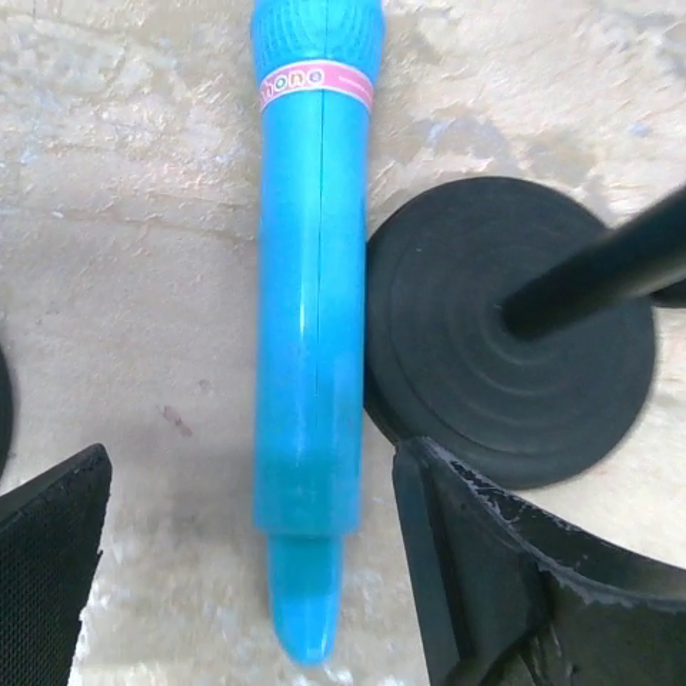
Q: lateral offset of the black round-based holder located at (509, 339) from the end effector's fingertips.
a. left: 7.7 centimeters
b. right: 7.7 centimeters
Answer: b
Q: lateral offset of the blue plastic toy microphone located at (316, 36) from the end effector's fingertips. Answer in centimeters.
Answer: right: 1.5 centimeters
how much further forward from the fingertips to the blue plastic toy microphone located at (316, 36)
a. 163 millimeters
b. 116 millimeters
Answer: b
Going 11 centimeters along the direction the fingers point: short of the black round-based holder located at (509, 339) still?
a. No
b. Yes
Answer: a
